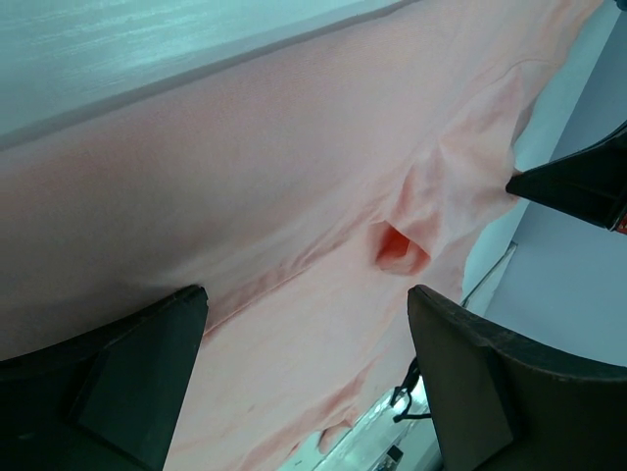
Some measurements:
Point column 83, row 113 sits nine centimetres from the camera.
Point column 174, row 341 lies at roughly twelve centimetres from the camera.
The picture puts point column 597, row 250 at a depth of sixty-five centimetres.
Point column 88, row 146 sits nine centimetres from the camera.
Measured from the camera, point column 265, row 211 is fifteen centimetres away.
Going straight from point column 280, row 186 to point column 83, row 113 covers seven centimetres.
